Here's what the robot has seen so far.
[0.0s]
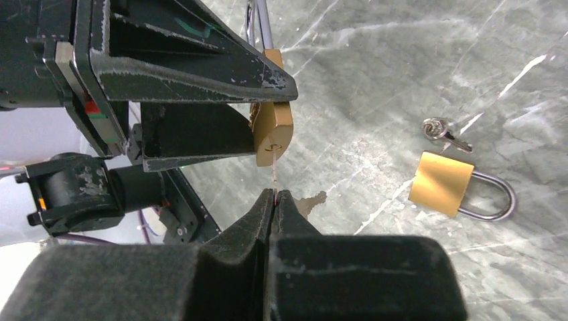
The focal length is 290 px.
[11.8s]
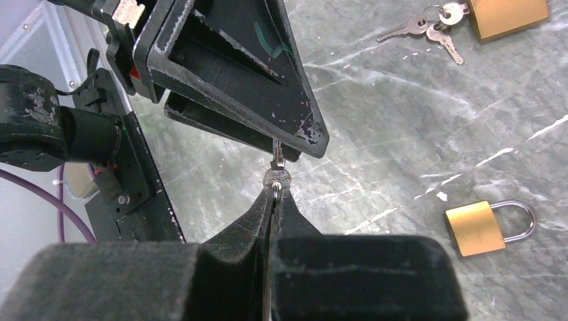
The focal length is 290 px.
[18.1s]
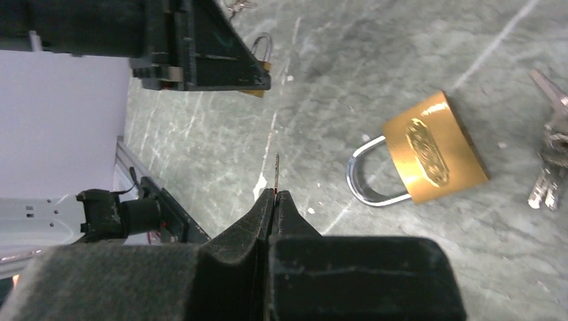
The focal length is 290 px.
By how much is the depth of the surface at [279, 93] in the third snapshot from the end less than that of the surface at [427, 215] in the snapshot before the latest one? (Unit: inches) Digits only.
4.2
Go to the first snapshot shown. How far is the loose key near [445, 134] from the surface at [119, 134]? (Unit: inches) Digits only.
7.6
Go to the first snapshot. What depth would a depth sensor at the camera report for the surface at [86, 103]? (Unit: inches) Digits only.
4.7
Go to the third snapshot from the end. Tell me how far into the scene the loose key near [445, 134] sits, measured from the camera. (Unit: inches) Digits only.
7.6
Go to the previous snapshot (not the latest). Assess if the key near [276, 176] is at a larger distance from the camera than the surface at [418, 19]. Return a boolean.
false
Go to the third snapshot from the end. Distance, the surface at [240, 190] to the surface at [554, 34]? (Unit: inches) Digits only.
11.2
